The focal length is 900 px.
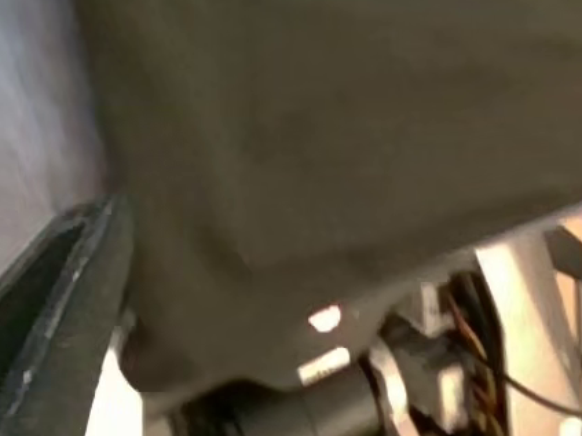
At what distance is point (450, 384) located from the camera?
2.448ft

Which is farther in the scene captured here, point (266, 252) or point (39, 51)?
point (266, 252)

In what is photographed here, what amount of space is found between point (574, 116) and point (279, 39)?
0.092 metres

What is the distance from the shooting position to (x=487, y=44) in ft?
0.616

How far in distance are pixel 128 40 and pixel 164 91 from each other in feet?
0.035

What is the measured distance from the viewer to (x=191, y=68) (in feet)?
0.502

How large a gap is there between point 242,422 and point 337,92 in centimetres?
53.5

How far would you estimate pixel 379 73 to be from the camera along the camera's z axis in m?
0.173

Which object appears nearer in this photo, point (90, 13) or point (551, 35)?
point (90, 13)

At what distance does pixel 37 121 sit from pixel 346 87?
0.182 ft

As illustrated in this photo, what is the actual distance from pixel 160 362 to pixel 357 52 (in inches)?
2.93

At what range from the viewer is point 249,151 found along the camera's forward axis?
16.6 centimetres

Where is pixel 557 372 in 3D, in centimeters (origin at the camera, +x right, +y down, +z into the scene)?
(22.0, 12.7, 71.9)

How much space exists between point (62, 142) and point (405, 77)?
0.218 ft

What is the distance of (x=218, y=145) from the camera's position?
0.163 metres

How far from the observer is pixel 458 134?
7.72 inches

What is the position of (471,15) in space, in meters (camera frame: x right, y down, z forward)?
(0.037, -0.041, 0.181)

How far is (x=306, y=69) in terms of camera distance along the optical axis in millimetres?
163

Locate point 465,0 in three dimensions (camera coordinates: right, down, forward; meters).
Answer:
(0.035, -0.043, 0.178)

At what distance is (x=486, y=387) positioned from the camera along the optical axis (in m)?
0.741
